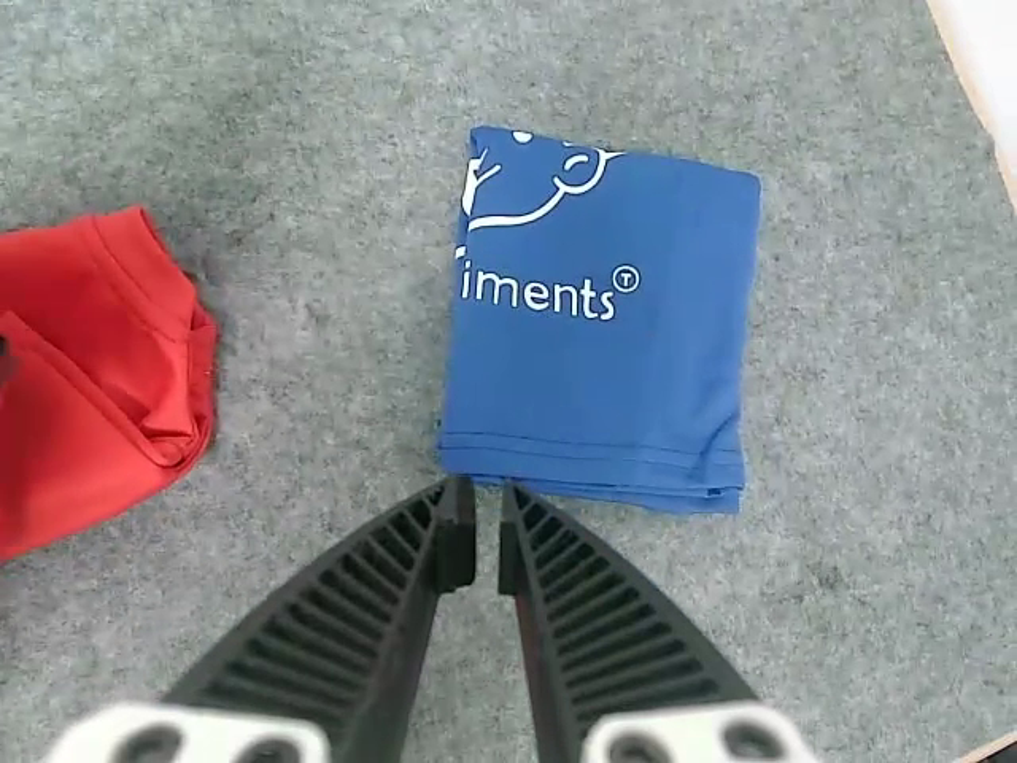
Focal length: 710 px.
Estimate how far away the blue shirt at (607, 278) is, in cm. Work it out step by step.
Physical size ≈ 16.2 cm
Endpoints: (588, 495), (618, 153)
Size in pixels = sqrt((618 - 588)^2 + (495 - 153)^2) = 343 px
Distance from the camera = focal length * physical size / size in pixels = 710 * 16.2 / 343 = 33.5 cm
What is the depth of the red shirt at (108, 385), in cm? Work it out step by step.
Physical size ≈ 12.0 cm
Endpoints: (108, 215), (108, 517)
Size in pixels = 517 - 215 = 302 px
Distance from the camera = focal length * physical size / size in pixels = 710 * 12.0 / 302 = 28.2 cm
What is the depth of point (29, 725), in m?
0.27
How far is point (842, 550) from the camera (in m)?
0.36
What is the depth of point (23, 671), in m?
0.28
